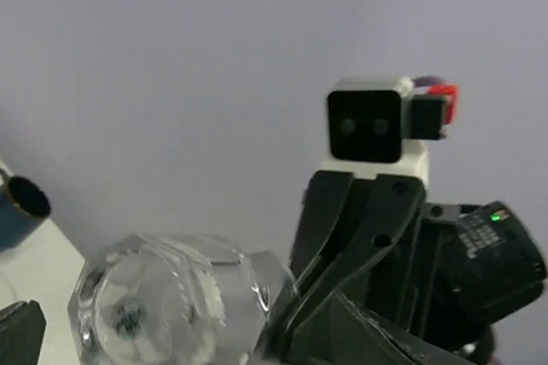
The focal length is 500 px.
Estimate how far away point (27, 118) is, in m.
0.746
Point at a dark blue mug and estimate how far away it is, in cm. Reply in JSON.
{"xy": [9, 210], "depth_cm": 56.2}
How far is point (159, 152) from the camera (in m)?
0.721
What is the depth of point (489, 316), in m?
0.282
